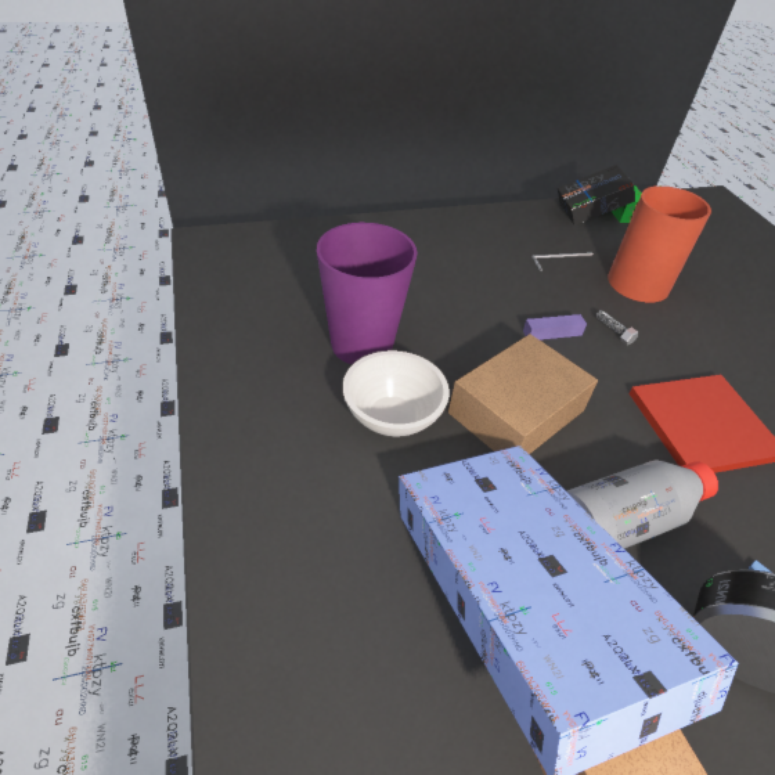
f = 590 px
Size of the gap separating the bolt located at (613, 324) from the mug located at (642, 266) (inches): 2.3
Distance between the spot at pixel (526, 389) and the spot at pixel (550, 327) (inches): 5.1
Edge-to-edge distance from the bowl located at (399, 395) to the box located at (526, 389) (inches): 0.2
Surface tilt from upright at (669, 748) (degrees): 90
